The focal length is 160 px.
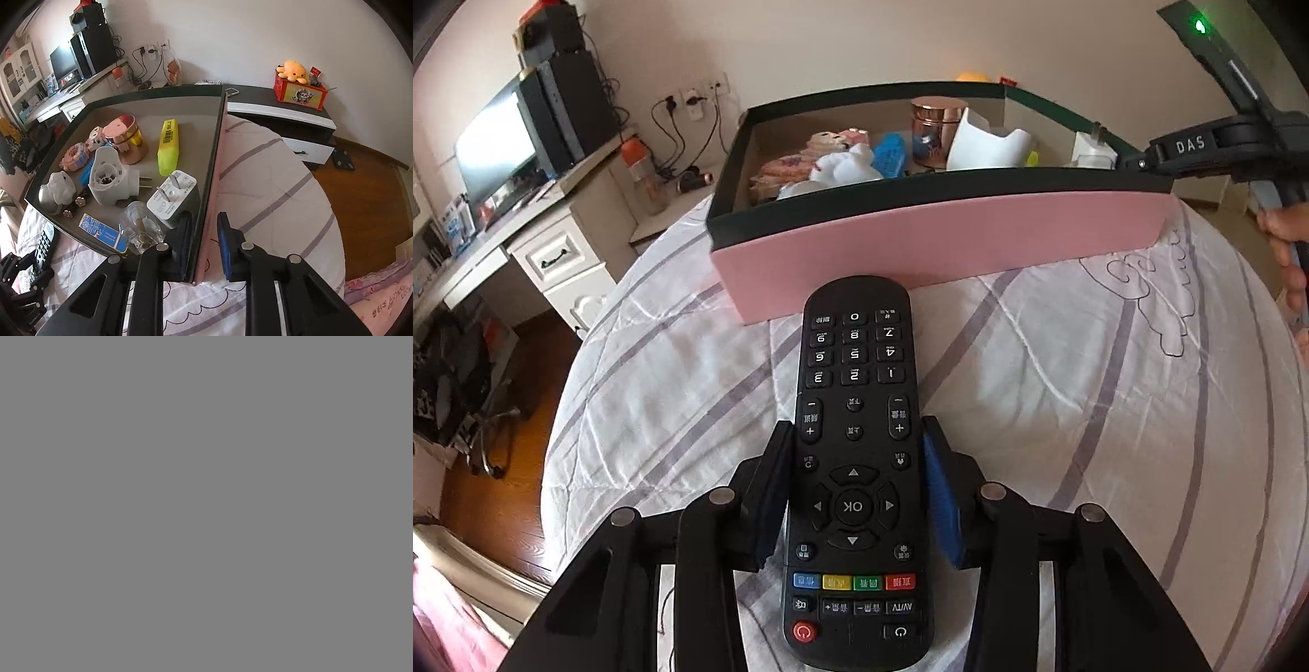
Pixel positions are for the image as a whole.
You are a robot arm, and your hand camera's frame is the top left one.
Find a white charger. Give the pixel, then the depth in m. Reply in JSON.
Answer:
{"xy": [173, 199], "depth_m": 0.112}

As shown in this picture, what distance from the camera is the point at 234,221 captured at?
0.147 meters

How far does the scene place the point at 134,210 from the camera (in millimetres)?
126

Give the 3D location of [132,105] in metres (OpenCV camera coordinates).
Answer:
(-0.127, -0.128, 0.244)

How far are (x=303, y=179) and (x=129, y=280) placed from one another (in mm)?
192

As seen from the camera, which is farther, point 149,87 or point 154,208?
point 149,87

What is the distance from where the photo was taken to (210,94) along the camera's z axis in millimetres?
213

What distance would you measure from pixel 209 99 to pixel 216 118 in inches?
1.23

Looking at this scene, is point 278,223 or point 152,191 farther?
point 152,191

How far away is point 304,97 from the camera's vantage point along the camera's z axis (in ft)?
2.437

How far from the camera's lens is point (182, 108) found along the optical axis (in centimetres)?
23.9

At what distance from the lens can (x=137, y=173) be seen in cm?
16.2

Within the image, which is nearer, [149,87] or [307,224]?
[307,224]

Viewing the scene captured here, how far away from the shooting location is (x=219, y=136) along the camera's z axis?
146mm

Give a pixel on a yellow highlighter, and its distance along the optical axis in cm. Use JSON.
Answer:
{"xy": [169, 144], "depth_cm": 18.9}

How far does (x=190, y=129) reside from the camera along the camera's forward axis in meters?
0.228

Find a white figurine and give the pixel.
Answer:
(60, 187)

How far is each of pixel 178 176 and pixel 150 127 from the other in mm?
160

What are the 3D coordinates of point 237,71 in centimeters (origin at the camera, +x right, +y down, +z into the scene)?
(23.1, -72.0, 90.0)

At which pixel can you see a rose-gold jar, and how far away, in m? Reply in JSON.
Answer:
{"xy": [124, 134], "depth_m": 0.161}

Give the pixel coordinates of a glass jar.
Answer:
(140, 230)

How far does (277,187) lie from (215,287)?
0.390 ft

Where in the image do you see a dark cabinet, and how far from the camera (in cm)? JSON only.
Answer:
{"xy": [284, 105], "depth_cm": 79.4}
